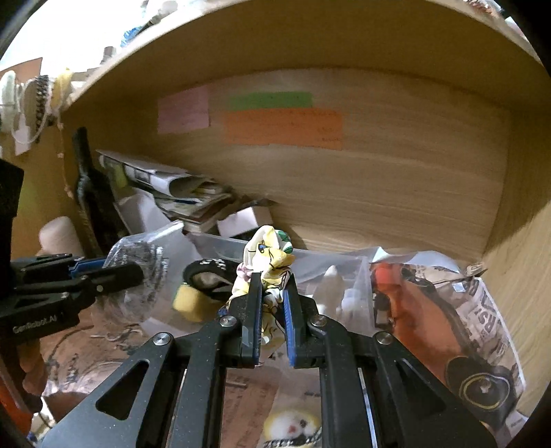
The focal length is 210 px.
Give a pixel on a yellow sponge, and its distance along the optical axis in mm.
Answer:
(189, 299), 217 mm

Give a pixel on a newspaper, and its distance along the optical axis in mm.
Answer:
(441, 309), 238 mm

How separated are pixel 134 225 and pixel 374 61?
1.390 ft

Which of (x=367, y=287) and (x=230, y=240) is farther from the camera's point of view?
(x=230, y=240)

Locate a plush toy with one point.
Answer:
(292, 424)

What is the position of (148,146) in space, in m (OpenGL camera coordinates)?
(-0.300, 0.202, -0.436)

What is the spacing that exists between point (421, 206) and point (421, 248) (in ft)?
0.27

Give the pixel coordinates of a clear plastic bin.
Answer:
(331, 276)

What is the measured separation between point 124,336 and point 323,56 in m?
0.46

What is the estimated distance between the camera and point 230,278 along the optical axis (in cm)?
23.1

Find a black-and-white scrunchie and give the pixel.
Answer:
(210, 272)

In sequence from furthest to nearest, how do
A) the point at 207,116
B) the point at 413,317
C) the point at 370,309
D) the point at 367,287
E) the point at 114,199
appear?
1. the point at 207,116
2. the point at 114,199
3. the point at 413,317
4. the point at 367,287
5. the point at 370,309

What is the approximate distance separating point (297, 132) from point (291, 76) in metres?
0.10

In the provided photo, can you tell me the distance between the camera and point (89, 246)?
285 millimetres

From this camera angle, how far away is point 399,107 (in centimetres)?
23.1

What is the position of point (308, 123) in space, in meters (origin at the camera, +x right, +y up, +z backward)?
(0.059, 0.163, -0.298)

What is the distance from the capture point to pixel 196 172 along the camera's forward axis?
1.373 ft

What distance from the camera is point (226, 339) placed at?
0.07m

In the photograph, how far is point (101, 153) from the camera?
0.31 metres

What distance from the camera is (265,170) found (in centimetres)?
36.3

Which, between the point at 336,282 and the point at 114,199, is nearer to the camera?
the point at 336,282

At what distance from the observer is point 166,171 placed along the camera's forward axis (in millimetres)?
315

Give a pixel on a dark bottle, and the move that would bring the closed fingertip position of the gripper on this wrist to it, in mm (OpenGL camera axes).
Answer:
(92,196), offset (-280, 86, -116)
